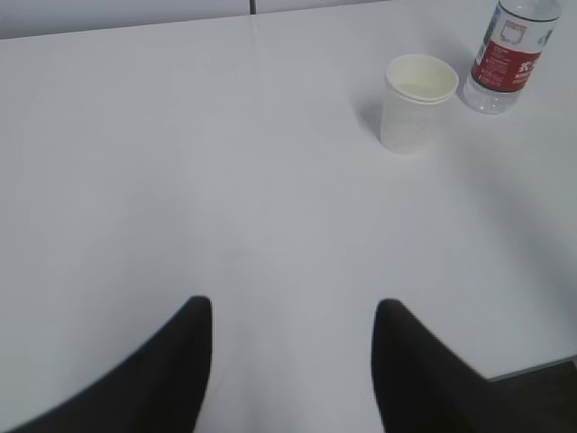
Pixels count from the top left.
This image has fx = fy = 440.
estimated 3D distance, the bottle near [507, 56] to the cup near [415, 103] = 14 centimeters
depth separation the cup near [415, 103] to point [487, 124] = 10 centimeters
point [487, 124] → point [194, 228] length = 36 centimeters
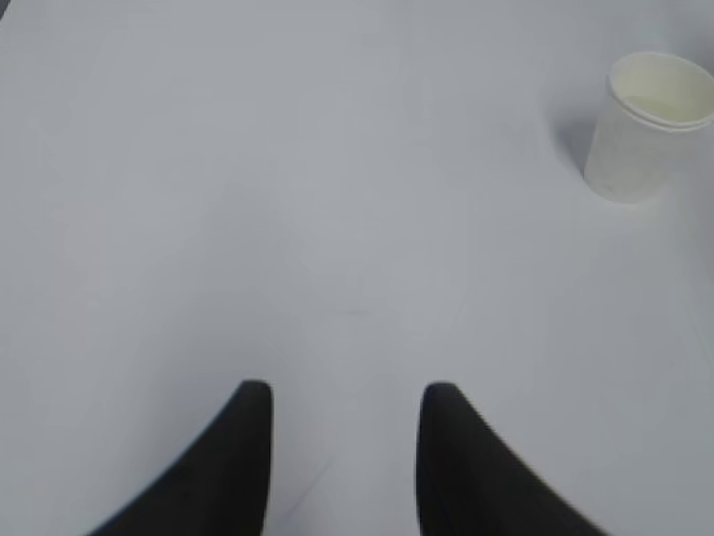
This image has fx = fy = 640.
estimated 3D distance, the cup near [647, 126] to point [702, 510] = 22 centimeters
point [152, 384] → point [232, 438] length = 30 centimeters
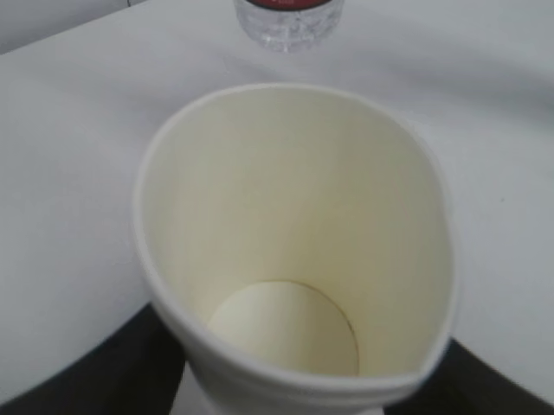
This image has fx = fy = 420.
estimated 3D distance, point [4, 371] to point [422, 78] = 39 centimeters
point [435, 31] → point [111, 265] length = 43 centimeters
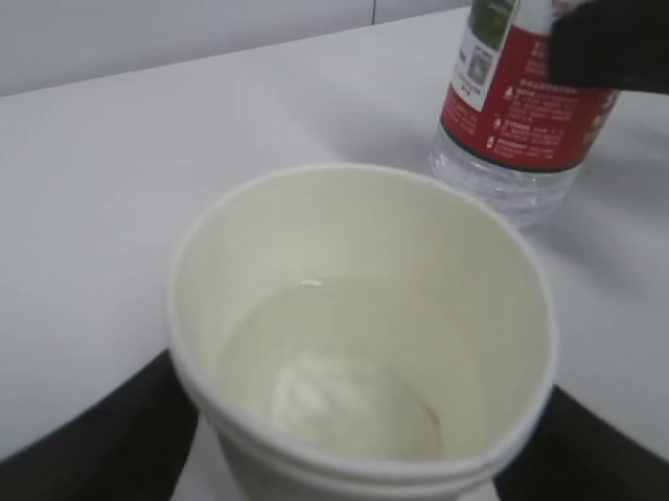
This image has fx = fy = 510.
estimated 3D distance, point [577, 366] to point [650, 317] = 5 centimeters
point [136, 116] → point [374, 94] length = 15 centimeters
